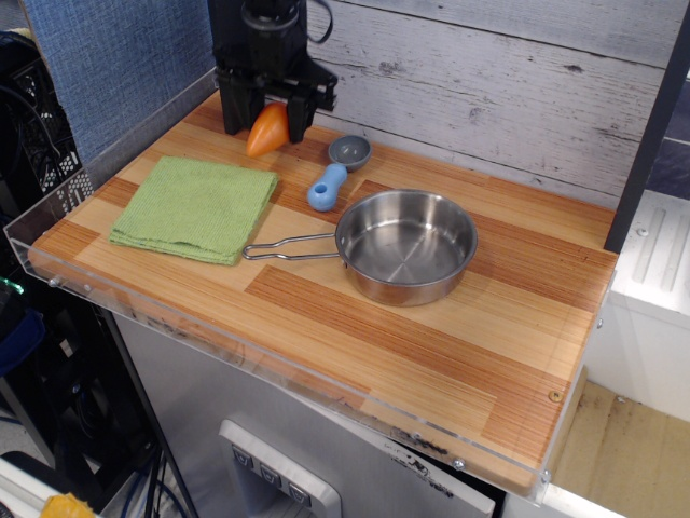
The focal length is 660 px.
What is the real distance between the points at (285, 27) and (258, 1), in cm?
2.5
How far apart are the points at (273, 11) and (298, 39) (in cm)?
4.3
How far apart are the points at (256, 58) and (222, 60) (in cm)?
4.0
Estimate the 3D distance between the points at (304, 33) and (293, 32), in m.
0.03
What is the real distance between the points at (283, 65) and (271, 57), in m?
0.01
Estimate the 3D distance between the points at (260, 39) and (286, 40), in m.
0.02
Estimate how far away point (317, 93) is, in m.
0.52
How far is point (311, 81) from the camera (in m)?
0.50
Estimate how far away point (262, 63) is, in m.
0.50
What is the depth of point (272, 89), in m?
0.52
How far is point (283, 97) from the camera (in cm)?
52.5
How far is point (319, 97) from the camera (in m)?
0.52
